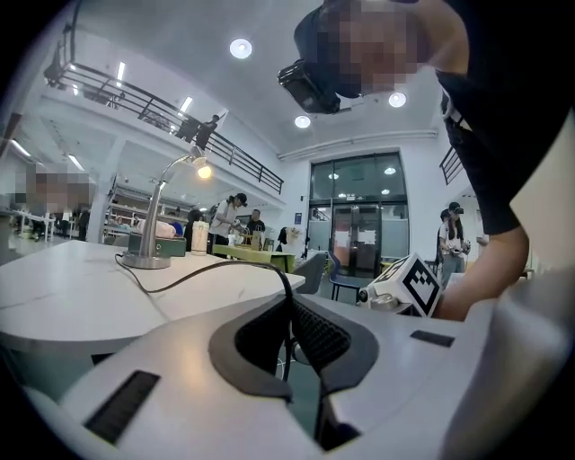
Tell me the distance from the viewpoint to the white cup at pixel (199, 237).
0.62 m.
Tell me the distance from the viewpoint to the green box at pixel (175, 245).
0.48 m.
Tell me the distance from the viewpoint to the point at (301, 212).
4.80 m.
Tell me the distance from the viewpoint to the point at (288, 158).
5.30 m.
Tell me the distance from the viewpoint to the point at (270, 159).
4.97 m.
